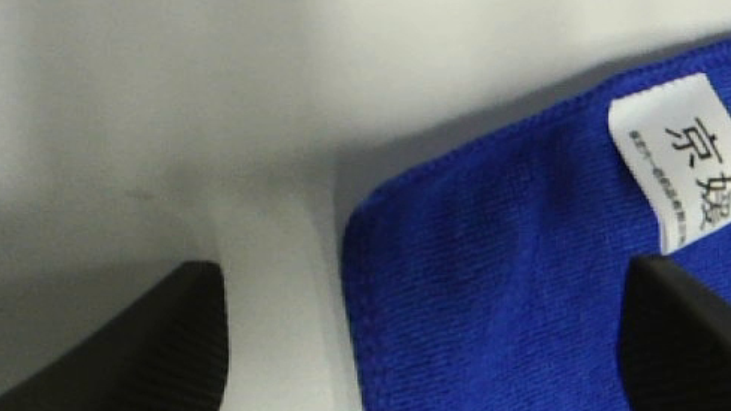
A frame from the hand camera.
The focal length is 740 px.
- With the royal-blue towel at [488, 256] as the goal, is the required motion of the tag to the left or to the right in the image? Answer in JSON.
- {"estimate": "left"}
- To get to the royal-blue towel at [488, 256], does the tag need to travel up or down in the frame? Answer in JSON.
- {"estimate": "down"}
